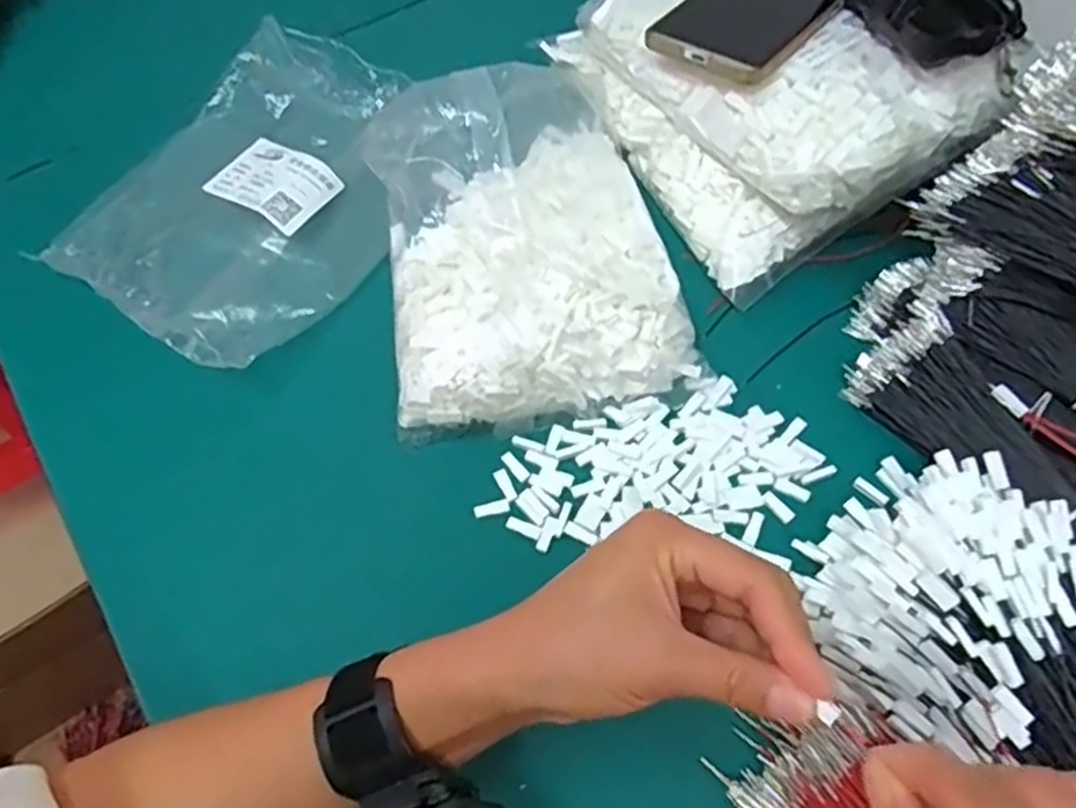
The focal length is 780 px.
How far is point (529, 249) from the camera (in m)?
0.432
